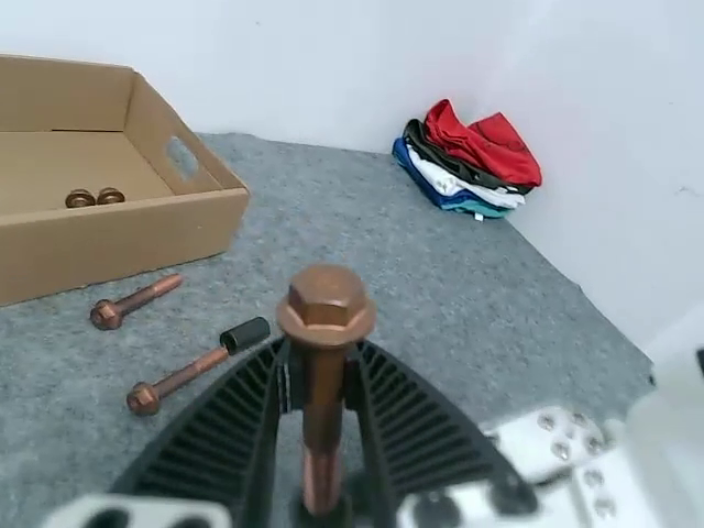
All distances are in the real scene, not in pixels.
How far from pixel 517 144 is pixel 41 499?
0.70 meters

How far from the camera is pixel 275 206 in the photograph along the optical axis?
515mm

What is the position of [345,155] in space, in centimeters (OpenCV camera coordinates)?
(-0.6, -15.1, 68.9)

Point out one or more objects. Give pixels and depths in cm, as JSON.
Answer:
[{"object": "copper bolt", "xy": [326, 315], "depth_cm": 11.5}]

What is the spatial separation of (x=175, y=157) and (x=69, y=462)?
0.27 m

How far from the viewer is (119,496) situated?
0.256 ft

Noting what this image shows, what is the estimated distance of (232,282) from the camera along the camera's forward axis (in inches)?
15.96

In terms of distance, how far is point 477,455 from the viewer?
87 mm

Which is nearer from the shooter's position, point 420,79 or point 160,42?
point 160,42

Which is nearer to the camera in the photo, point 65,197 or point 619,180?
point 65,197

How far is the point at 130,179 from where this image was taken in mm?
440

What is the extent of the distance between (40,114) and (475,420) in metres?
0.45

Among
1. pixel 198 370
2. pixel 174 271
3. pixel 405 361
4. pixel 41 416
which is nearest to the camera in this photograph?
pixel 41 416

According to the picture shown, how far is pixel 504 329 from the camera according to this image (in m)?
0.54

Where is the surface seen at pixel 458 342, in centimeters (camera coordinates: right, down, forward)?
(10.6, 7.7, 48.6)

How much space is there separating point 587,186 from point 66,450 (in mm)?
669

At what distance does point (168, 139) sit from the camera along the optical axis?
445 millimetres

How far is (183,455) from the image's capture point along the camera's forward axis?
0.09 metres
